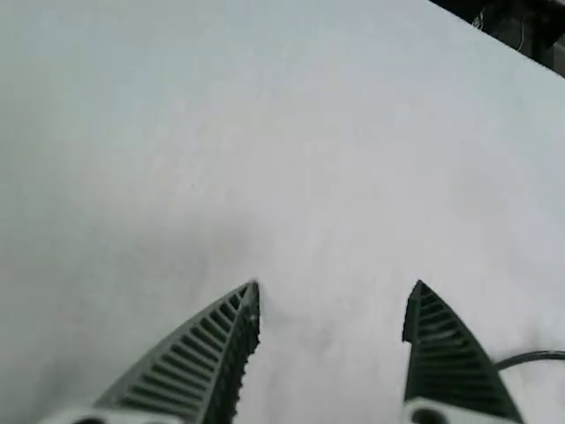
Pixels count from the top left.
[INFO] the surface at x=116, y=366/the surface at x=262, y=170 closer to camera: The surface at x=116, y=366.
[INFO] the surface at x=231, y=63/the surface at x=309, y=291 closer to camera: The surface at x=309, y=291.
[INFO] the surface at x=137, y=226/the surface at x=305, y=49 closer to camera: The surface at x=137, y=226.
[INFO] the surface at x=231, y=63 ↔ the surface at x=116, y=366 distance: 16.5 centimeters.
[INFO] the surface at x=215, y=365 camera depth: 9.3 centimeters.
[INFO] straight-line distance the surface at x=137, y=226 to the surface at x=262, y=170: 6.6 centimeters.
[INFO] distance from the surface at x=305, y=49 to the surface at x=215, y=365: 20.7 centimeters.
